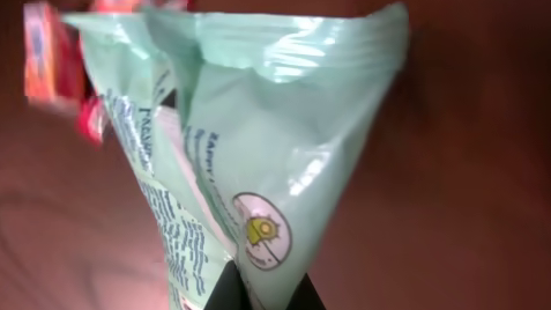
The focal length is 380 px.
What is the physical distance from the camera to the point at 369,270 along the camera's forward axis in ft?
0.99

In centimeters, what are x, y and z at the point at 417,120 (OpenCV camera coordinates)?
(11.5, -2.8, 30.8)

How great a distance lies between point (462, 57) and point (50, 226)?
383 millimetres

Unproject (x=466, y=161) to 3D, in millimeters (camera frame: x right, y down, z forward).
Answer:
(150, 5, 302)

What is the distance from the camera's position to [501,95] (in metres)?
0.30

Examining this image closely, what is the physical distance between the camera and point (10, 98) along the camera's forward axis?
13.42 inches

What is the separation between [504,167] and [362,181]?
0.11 metres

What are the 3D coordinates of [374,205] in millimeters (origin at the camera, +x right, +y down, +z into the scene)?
(79, 40, 305)

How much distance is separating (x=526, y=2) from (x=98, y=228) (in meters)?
0.41

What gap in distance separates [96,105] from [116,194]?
3.20 inches

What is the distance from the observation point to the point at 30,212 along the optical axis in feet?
1.08

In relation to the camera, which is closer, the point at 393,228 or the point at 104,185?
the point at 393,228

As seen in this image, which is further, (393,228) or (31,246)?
(31,246)

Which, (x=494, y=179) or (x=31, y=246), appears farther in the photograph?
(x=31, y=246)

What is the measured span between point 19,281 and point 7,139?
0.13 meters

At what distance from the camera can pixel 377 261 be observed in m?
0.30

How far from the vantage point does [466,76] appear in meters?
0.31

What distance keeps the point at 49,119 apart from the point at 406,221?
1.070 feet

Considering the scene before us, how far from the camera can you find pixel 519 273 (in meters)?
0.29

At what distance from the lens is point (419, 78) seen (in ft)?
1.02

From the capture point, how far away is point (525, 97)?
303 millimetres
